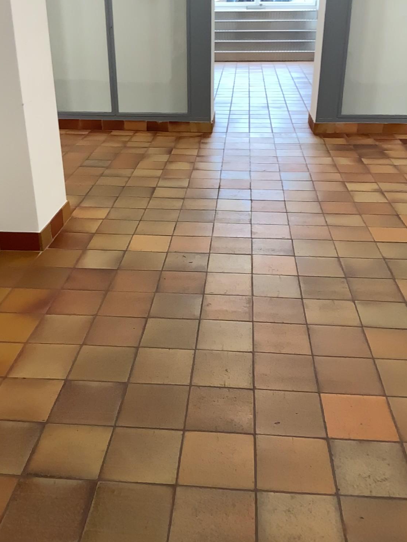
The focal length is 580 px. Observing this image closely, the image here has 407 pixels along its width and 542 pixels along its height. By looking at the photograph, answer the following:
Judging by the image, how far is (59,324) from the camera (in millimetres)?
2741

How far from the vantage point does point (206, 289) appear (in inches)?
120

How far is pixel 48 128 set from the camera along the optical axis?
3516mm

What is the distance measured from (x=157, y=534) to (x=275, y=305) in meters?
1.41

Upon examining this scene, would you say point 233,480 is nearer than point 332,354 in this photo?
Yes

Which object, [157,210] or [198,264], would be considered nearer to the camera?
[198,264]

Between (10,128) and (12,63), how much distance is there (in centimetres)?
36

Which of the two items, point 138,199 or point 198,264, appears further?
point 138,199

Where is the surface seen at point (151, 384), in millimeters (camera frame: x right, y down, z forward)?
(-207, 455, 2358)

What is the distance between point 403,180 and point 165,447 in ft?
11.4

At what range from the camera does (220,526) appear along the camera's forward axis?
176 cm

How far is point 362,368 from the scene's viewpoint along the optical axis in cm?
246

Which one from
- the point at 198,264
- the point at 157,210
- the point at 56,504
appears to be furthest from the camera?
the point at 157,210

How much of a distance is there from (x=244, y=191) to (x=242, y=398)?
8.11 ft

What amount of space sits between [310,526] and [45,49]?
2.96 metres

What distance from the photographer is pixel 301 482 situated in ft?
6.27

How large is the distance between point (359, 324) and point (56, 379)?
139 cm

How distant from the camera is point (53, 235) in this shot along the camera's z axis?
365 cm

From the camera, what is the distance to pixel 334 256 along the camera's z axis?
135 inches

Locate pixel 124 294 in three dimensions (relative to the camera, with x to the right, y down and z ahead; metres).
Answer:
(-0.41, 0.12, 3.01)

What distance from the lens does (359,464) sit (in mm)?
1983

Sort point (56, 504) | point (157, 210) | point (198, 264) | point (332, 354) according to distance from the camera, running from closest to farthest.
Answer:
point (56, 504)
point (332, 354)
point (198, 264)
point (157, 210)

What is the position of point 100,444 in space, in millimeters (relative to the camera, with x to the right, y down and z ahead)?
(-360, 604, 2057)
